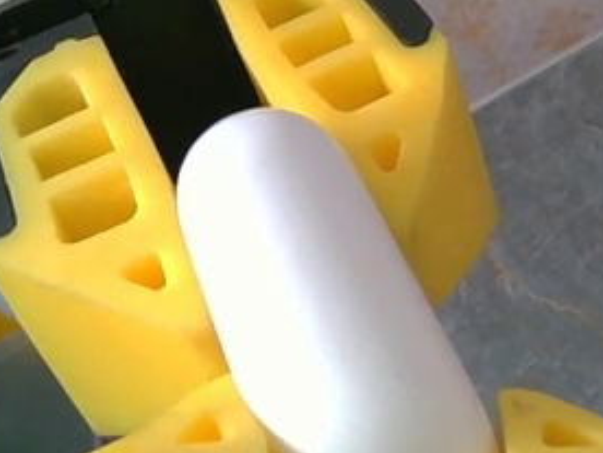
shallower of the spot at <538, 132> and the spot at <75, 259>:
the spot at <75, 259>
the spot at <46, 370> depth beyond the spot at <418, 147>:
70 centimeters
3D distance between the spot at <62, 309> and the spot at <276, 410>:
4 centimeters
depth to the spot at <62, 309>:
11 centimeters
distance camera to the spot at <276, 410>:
9 centimeters
